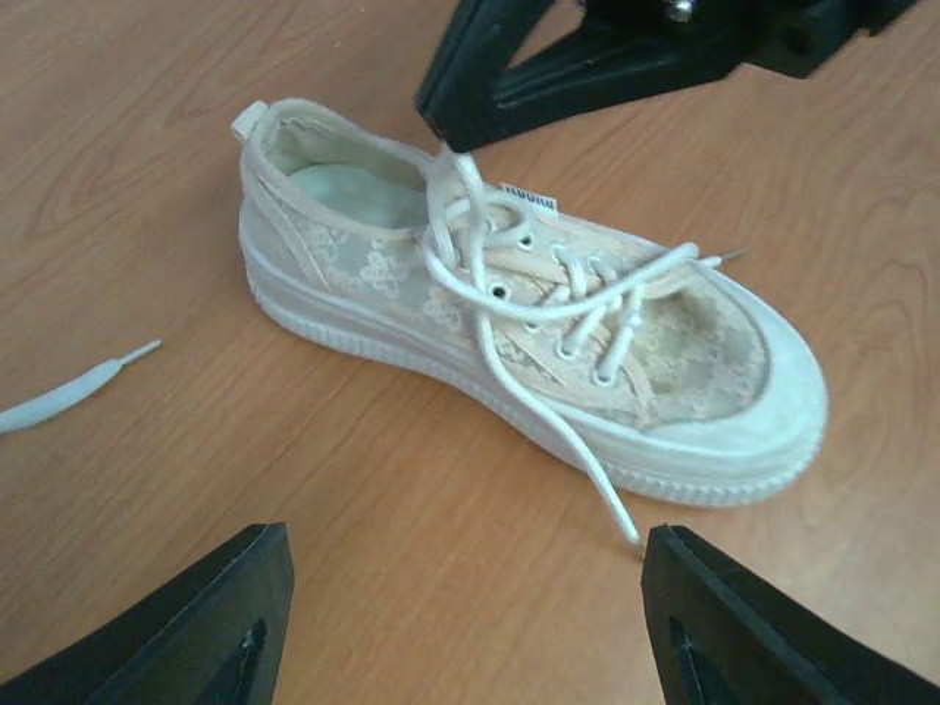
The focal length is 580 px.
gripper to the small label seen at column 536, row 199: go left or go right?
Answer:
right
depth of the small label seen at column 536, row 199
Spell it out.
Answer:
twenty-two centimetres
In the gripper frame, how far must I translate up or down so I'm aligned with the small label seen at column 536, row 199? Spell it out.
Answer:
up three centimetres
